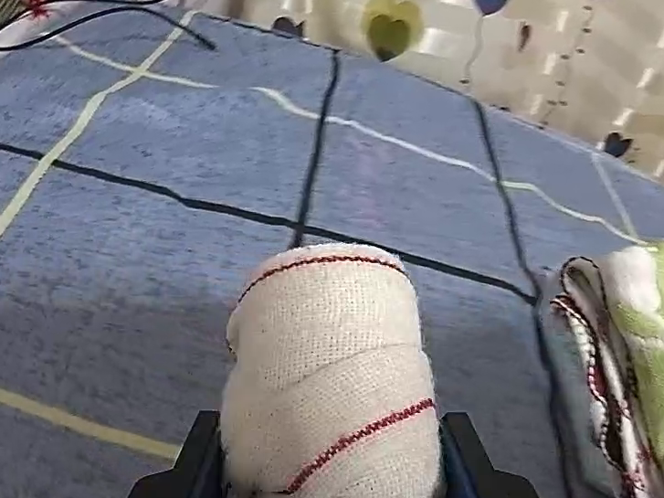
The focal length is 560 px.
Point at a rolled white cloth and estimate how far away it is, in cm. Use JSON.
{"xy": [331, 430], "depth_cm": 9.5}
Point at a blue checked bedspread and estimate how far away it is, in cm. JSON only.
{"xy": [12, 329], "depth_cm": 23.0}
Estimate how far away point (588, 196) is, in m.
0.521
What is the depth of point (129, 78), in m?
0.405
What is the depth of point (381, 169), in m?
0.421
